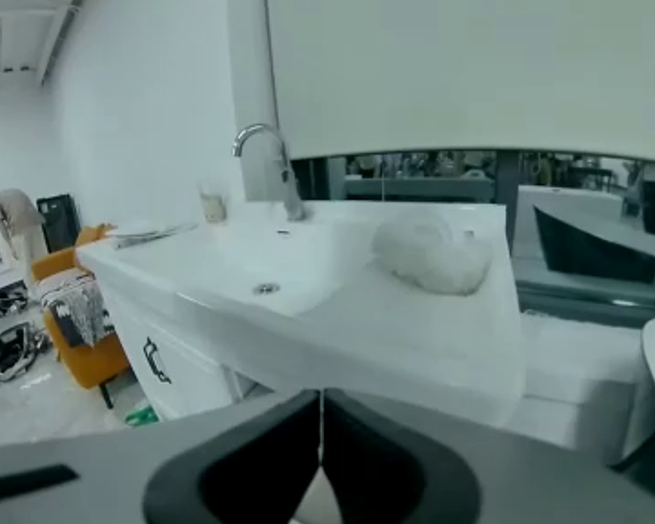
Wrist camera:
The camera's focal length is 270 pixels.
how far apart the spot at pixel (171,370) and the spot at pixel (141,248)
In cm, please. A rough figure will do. approx. 37cm
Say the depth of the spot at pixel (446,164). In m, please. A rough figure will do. approx. 1.27m
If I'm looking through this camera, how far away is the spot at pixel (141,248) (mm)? approx. 710mm
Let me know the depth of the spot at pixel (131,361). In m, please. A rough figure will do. approx. 0.82m
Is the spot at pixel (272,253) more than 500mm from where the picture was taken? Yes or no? yes
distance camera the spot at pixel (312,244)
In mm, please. approx. 662mm
